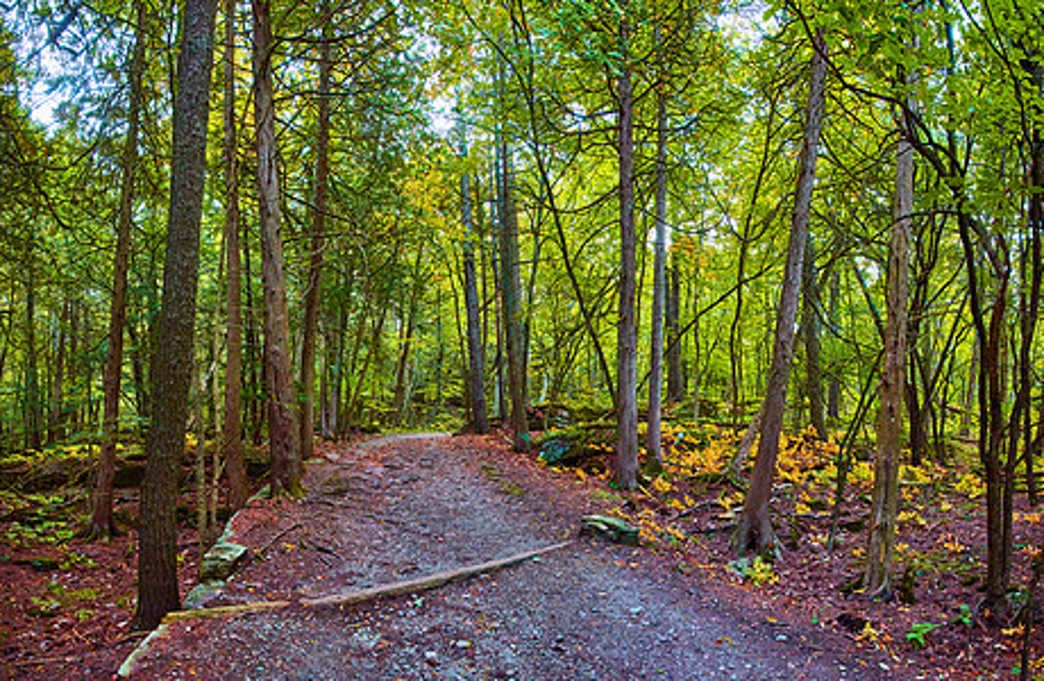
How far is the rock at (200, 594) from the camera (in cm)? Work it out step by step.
Endpoints: (184, 609), (221, 580)
Real size: about 39.5 cm
Size in the image = sqrt((221 - 184)^2 + (609 - 580)^2) = 47 px
Focal length: about 550 px
Depth = focal length * real size / size in the image = 550 * 39.5 / 47 = 462.2 cm
